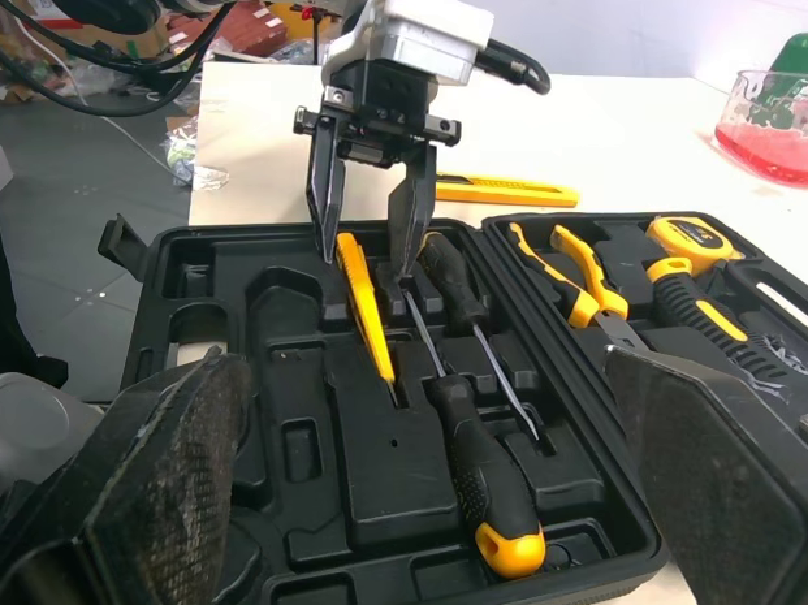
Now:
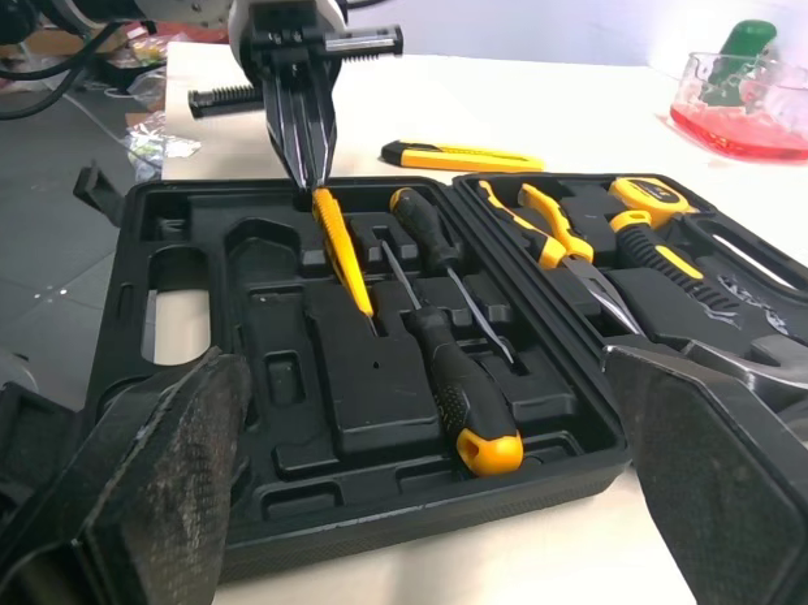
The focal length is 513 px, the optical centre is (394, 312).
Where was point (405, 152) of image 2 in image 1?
[434, 185]
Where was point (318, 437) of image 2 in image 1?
[331, 523]
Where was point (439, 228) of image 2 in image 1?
[466, 279]
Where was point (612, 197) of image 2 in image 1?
[650, 240]
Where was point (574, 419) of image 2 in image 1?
[602, 507]
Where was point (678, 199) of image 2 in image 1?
[722, 243]
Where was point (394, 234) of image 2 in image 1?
[420, 285]
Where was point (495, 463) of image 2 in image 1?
[514, 564]
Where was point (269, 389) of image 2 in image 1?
[285, 462]
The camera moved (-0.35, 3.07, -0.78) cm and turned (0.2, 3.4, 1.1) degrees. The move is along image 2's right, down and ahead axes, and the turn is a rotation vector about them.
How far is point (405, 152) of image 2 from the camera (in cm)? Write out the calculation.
Same point in image 1: (434, 185)
Lens distortion: small
Without the rotation = (434, 185) rotated by (-0.2, -3.4, -1.1) degrees = (401, 187)
Shift in y = 187 - 152 = 35 px
Pixels from centre = 187 - 312 = -125 px
Depth = (focal length · move down - pixels from centre · move ahead) / shift = (513 · 3.07 - (-125) · (-0.78)) / 35 = (1574.91 - 97.5) / 35 = 1477.41 / 35 = 42.2 cm
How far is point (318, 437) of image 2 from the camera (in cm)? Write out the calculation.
Same point in image 1: (331, 523)
Lens distortion: small
Without the rotation = (331, 523) rotated by (-0.2, -3.4, -1.1) degrees = (304, 528)
Shift in y = 528 - 437 = 91 px
Pixels from centre = 528 - 312 = 216 px
Depth = (focal length · move down - pixels from centre · move ahead) / shift = (513 · 3.07 - 216 · (-0.78)) / 91 = (1574.91 - (-168.48)) / 91 = 1743.39 / 91 = 19.2 cm
